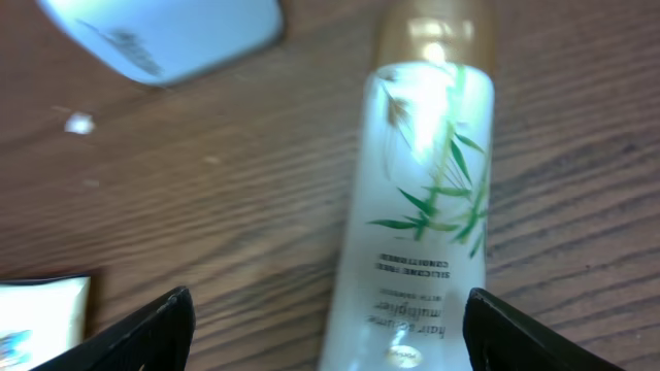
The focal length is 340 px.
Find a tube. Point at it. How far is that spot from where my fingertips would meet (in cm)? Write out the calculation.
Where the fingertips would meet: at (326, 306), depth ~ 9.5 cm
Tube: at (414, 256), depth ~ 11.1 cm
Forward = object depth - fingertip depth = 11.1 - 9.5 = 1.6 cm
Right of the fingertips ~ 2.9 cm
Down from the fingertips ~ -1.1 cm
Distance = sqrt(forward**2 + right**2 + down**2) = sqrt(1.6**2 + 2.9**2 + (-1.1)**2) = 3.5 cm
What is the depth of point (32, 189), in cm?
19.9
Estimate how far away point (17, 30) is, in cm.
22.0
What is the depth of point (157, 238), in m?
0.179
